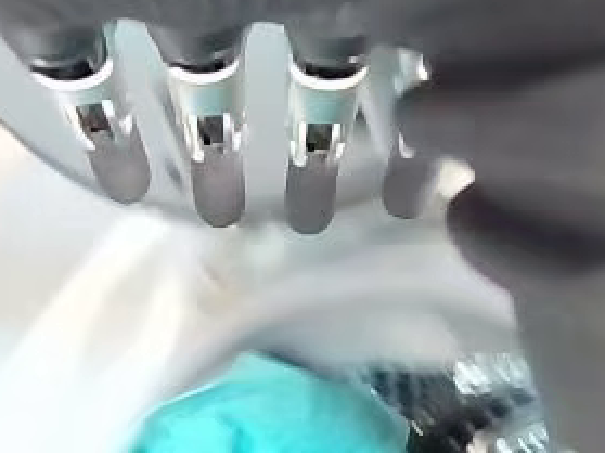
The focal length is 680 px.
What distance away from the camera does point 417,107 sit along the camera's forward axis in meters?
0.063

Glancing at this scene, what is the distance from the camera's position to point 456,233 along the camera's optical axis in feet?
0.233

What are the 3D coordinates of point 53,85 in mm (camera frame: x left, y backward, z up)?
(53, -147, 29)

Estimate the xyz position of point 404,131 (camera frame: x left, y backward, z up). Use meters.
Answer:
(-0.009, -0.065, 0.009)

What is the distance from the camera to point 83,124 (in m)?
0.158

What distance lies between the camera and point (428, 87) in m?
0.063

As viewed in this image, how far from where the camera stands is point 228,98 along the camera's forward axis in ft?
0.473

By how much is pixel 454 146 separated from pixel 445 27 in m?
0.010

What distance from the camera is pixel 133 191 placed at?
0.187m

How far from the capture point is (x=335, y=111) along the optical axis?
0.133 m

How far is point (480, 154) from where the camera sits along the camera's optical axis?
6.0 cm

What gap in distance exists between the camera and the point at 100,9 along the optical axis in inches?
3.13

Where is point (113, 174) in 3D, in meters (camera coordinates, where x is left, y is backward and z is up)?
(0.049, -0.178, 0.013)
